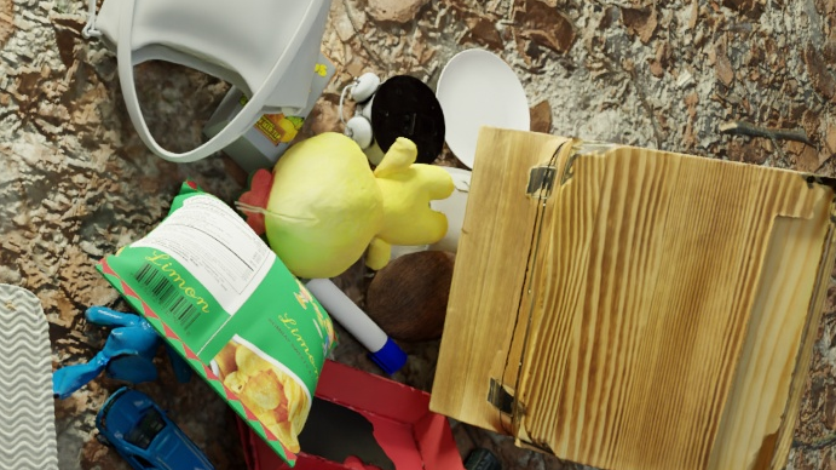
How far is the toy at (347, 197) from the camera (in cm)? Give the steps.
Edge pixels: (241, 197), (449, 197)
Actual size ≈ 18.8 cm
Size in the image = 449 − 241 = 208 px
Focal length ≈ 1110 px
Depth = focal length × actual size / size in the image = 1110 × 18.8 / 208 = 100.3 cm
